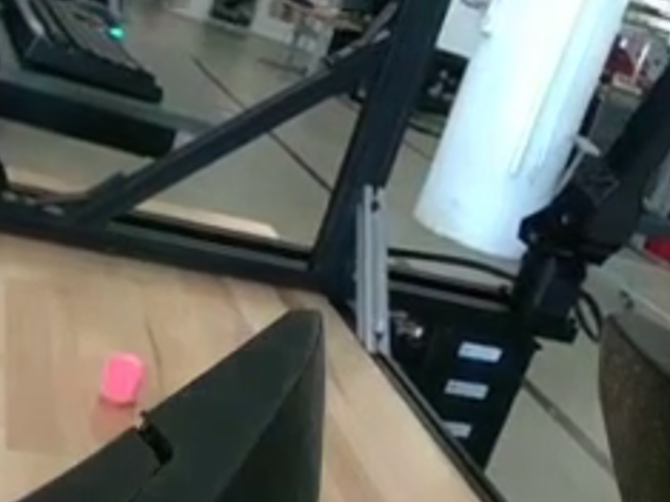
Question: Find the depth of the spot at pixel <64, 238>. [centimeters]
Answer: Approximately 73.8 cm.

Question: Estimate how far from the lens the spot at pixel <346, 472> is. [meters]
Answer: Maybe 0.563 m.

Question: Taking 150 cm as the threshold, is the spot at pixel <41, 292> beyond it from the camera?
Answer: Nope.

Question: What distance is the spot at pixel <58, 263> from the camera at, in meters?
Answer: Roughly 0.695 m from the viewpoint.

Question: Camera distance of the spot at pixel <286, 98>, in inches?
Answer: I'd estimate 30.0 in.

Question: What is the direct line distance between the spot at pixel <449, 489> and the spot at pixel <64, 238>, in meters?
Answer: Somewhere around 0.359 m.

